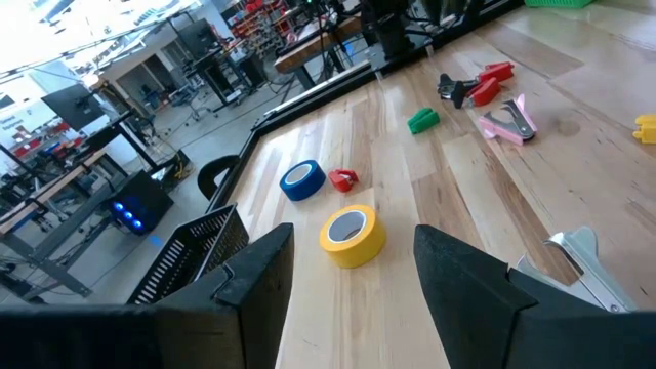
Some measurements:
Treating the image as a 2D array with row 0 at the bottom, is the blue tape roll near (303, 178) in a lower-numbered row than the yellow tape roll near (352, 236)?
No
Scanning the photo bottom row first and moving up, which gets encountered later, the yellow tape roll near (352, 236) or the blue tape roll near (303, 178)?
The blue tape roll
